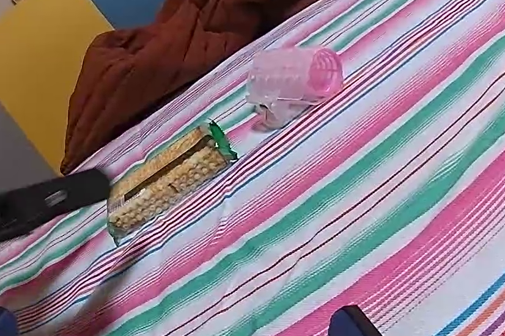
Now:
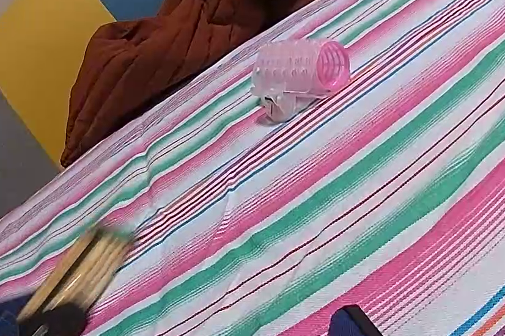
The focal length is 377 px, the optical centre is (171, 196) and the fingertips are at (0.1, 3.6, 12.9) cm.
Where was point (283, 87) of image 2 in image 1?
[277, 94]
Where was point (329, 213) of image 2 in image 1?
[322, 217]
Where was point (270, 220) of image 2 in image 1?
[265, 225]
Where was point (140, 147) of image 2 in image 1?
[138, 155]
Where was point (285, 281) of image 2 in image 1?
[280, 284]
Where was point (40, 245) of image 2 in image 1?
[41, 253]
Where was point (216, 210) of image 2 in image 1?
[212, 216]
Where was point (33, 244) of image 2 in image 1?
[35, 252]
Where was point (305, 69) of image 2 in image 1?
[298, 77]
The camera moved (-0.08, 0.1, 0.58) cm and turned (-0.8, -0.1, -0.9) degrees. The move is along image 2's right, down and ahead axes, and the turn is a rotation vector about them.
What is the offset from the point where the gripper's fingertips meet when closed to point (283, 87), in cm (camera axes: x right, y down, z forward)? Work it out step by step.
Match in image 1: (277, 94)
Lens distortion: small
With the camera's turn undone = (277, 94) rotated by (0.8, 0.1, 0.9) degrees = (280, 90)
Disparity in x = 280 − 283 = -3 px, too small to triangulate
Estimated depth ≈ 22.7 cm
Right of the camera ≈ 7.2 cm
Down from the camera ≈ -7.0 cm
From the fingertips = (right, down, depth) − fingertips = (7.2, -7.0, 22.7) − (0.1, 3.6, 12.9) = (7.1, -10.6, 9.8) cm
Between the fingers? no
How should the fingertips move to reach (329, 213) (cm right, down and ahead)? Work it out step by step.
Match in image 1: (322, 217)
Lens distortion: too large to triangulate
Estimated depth ≈ 15.4 cm
Right of the camera ≈ 6.9 cm
Down from the camera ≈ 0.7 cm
From the fingertips = (right, down, depth) − fingertips = (6.9, 0.7, 15.4) − (0.1, 3.6, 12.9) = (6.8, -2.9, 2.5) cm
Between the fingers? no
